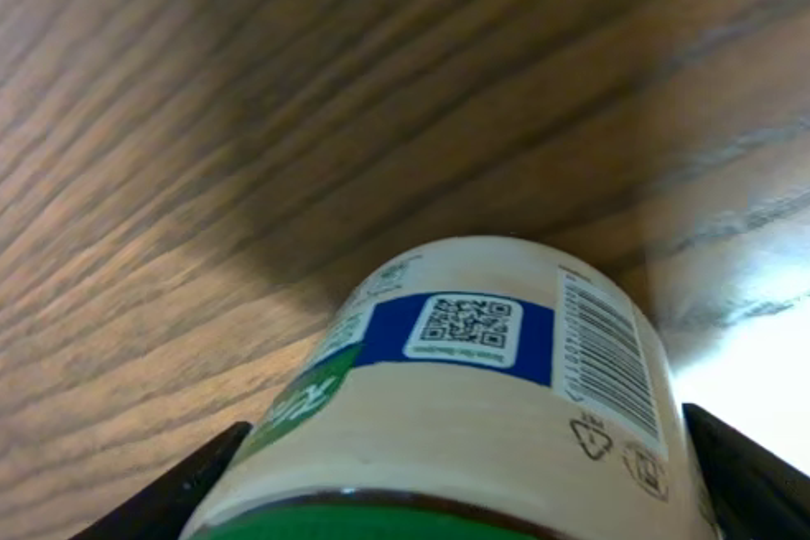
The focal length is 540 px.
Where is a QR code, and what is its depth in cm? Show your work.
Position in the image: (470, 321)
Edge pixels: (429, 316), (507, 325)
Size in the image = √((507 - 429)² + (325 - 316)²) = 79 px
True size ≈ 1.1 cm
Depth = focal length × true size / size in the image = 540 × 1.1 / 79 = 7.5 cm
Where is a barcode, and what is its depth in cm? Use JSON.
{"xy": [606, 372], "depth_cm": 7.3}
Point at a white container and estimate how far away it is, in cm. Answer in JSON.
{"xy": [478, 397], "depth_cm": 6.3}
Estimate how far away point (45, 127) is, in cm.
11.6
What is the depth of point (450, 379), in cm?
6.5
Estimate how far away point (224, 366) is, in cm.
13.3
